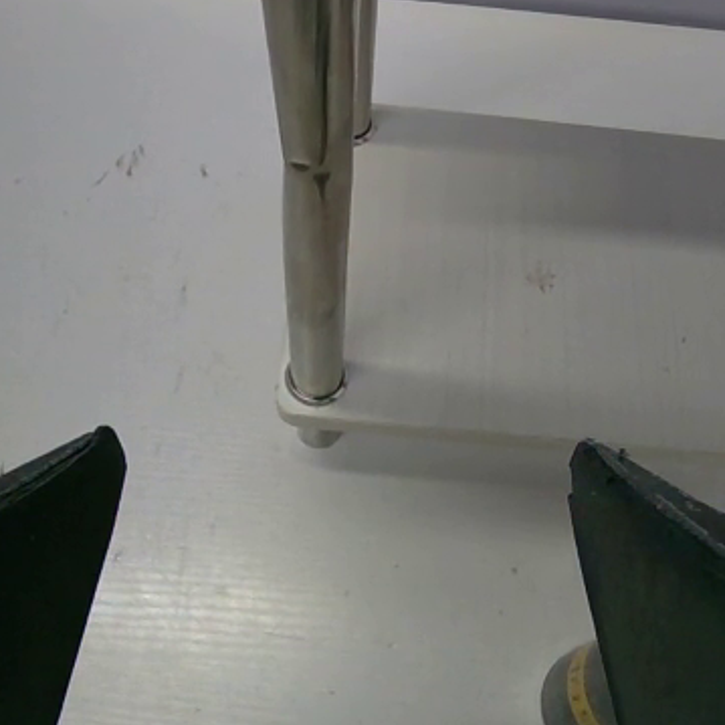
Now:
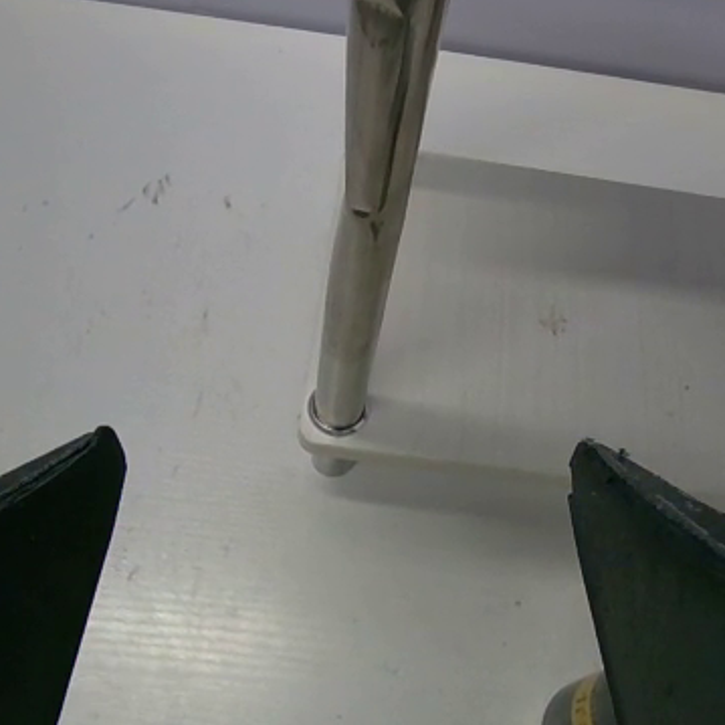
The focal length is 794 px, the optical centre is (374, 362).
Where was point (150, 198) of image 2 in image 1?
[124, 171]
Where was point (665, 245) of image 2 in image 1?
[658, 192]
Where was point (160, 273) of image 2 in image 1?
[136, 248]
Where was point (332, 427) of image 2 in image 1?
[310, 397]
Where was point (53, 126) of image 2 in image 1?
[22, 101]
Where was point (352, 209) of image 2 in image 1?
[290, 162]
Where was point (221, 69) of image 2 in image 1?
[193, 33]
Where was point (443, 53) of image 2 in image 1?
[423, 4]
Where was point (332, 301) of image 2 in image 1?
[289, 265]
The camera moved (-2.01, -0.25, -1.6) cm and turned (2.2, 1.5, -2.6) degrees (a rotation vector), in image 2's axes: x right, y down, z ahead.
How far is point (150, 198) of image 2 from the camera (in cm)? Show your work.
Match in image 1: (124, 171)
Lens distortion: small
With the camera's turn undone = (124, 171) rotated by (-2.2, -1.5, 2.6) degrees = (112, 190)
Disparity in x = 112 - 150 = -38 px
Pixels from centre = 112 - 374 = -262 px
Depth = (focal length * move right - pixels from centre * move ahead) / disparity = (794 * (-2.01) - (-262) * (-1.6)) / (-38) = (-1595.94 - 419.2) / (-38) = -2015.14 / (-38) = 53.0 cm
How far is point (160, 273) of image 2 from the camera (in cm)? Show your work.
Match in image 1: (136, 248)
Lens distortion: small
With the camera's turn undone = (136, 248) rotated by (-2.2, -1.5, 2.6) degrees = (119, 267)
Disparity in x = 119 - 160 = -41 px
Pixels from centre = 119 - 374 = -255 px
Depth = (focal length * move right - pixels from centre * move ahead) / disparity = (794 * (-2.01) - (-255) * (-1.6)) / (-41) = (-1595.94 - 408) / (-41) = -2003.94 / (-41) = 48.9 cm
